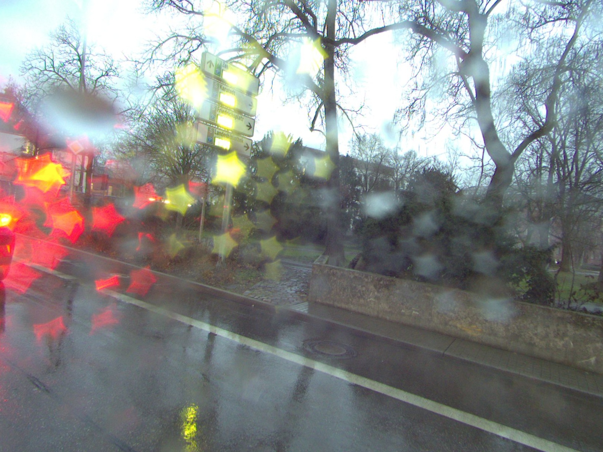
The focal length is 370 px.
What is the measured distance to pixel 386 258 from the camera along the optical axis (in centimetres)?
833

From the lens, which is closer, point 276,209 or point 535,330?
point 535,330

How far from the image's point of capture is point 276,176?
108ft

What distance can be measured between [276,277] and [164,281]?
2.99 meters

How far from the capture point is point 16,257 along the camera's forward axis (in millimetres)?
6550

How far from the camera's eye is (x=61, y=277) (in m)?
7.83

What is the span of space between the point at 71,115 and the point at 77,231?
415 cm

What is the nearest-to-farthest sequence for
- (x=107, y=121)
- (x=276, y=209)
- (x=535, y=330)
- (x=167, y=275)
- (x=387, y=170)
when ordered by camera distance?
(x=535, y=330) < (x=167, y=275) < (x=107, y=121) < (x=276, y=209) < (x=387, y=170)

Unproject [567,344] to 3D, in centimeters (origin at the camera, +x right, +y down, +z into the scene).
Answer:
(391, 168, 522)

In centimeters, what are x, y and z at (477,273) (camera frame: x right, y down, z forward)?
(341, 89, 699)

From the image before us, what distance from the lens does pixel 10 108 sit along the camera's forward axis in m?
13.3

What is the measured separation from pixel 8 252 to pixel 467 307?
752 centimetres

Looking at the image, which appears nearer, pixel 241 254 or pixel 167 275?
pixel 167 275

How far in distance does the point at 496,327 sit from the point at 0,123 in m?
16.0

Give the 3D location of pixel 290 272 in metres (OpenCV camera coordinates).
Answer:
(-0.37, 1.48, 12.35)

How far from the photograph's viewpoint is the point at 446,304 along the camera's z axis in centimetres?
624

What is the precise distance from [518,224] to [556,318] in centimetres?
314

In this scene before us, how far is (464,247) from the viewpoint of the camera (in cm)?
715

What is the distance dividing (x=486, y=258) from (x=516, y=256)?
684 mm

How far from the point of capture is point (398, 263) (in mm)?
8154

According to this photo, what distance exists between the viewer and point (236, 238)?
43.0 ft

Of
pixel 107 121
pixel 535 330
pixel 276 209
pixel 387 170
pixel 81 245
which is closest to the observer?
pixel 535 330
